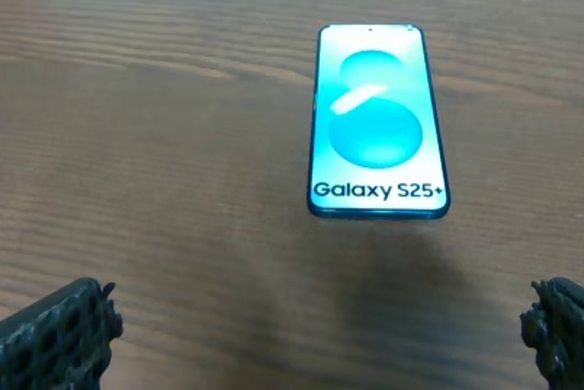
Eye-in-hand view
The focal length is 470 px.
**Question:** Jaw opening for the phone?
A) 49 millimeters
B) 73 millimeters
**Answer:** B

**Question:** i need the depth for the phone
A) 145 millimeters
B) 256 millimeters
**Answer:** B

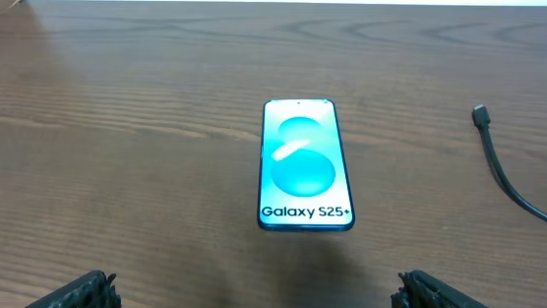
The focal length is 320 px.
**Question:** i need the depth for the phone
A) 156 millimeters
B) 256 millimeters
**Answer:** B

